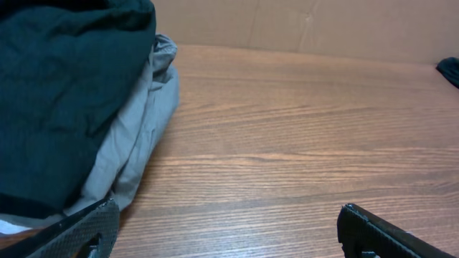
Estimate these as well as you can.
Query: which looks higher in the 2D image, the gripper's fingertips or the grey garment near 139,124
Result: In the 2D image, the grey garment near 139,124 appears higher than the gripper's fingertips.
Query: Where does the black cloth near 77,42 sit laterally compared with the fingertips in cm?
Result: Approximately 11.1 cm to the left.
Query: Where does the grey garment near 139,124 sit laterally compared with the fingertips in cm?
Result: Approximately 8.2 cm to the left.
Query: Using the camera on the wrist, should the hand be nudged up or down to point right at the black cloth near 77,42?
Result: That's a move up.
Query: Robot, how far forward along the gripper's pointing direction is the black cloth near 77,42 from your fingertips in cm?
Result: Roughly 10.8 cm ahead of the tips.
